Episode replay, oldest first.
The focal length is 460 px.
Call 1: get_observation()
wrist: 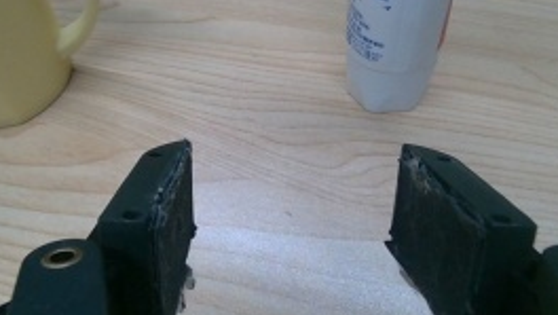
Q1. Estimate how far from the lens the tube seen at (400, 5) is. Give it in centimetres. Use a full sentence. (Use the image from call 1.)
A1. The camera is separated from the tube seen at (400, 5) by 16 cm.

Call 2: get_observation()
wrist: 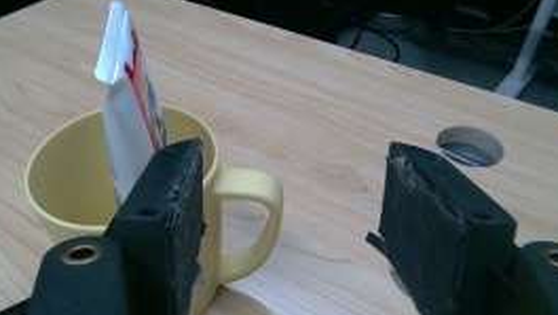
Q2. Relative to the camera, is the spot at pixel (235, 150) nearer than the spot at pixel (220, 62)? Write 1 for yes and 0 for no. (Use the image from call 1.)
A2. 1

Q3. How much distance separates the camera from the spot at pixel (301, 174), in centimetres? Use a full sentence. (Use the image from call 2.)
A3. The spot at pixel (301, 174) has a depth from the camera of 34 cm.

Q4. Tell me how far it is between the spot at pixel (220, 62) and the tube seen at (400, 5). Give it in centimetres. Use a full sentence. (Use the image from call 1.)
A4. The distance of the spot at pixel (220, 62) from the tube seen at (400, 5) is about 10 cm.

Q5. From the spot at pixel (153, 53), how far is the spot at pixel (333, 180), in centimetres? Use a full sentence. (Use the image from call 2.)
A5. The vector from the spot at pixel (153, 53) to the spot at pixel (333, 180) has a length of 26 cm.

